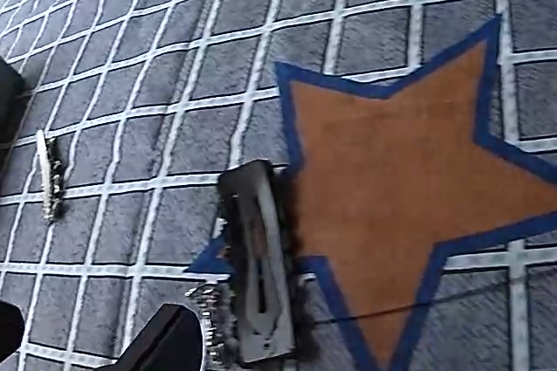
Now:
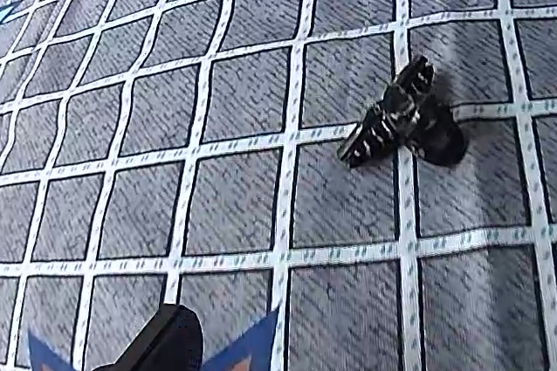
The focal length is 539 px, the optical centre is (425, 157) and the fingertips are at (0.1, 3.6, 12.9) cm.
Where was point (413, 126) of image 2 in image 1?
out of view
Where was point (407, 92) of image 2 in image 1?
out of view
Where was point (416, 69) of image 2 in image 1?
out of view
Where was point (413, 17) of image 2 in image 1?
out of view
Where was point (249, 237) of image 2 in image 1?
out of view
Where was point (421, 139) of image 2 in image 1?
out of view
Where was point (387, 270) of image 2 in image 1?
out of view
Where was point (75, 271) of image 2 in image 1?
[324, 17]
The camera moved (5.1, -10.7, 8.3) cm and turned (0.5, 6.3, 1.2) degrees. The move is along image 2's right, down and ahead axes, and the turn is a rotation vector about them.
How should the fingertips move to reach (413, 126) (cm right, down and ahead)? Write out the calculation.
Same point in image 1: out of view, so can't triangulate
Depth ≈ 15.7 cm
Right of the camera = (x - centre x) × depth / focal length = (413 - 425) × 15.7 / 539 = -0.3 cm
Down from the camera = (y - centre y) × depth / focal length = (126 - 157) × 15.7 / 539 = -0.9 cm
Offset = (right, down, depth) - fingertips = (-0.3, -0.9, 15.7) - (0.1, 3.6, 12.9) = (-0.4, -4.5, 2.8) cm
If I closed now, would that point be between the fingertips? no
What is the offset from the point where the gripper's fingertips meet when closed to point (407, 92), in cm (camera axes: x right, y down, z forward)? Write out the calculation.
Same point in image 1: out of view, so can't triangulate
Depth ≈ 16.5 cm
Right of the camera = (x - centre x) × depth / focal length = (407 - 425) × 16.5 / 539 = -0.6 cm
Down from the camera = (y - centre y) × depth / focal length = (92 - 157) × 16.5 / 539 = -2.0 cm
Offset = (right, down, depth) - fingertips = (-0.6, -2.0, 16.5) - (0.1, 3.6, 12.9) = (-0.7, -5.6, 3.6) cm
If I closed now, would that point be between the fingertips? no
